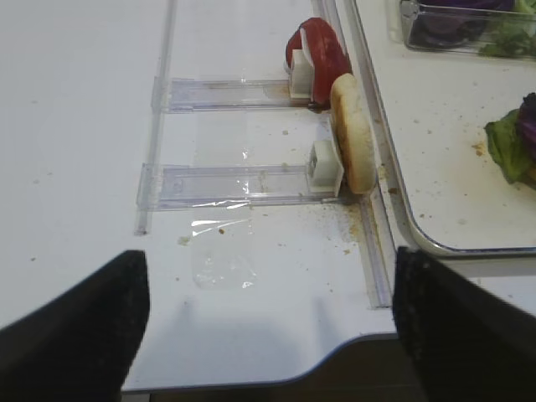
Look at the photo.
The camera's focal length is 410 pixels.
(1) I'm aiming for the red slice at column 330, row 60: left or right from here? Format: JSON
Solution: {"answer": "right"}
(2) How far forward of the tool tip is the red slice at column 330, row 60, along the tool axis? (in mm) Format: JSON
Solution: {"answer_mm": 245}
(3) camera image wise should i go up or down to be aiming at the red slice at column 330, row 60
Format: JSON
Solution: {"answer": "up"}
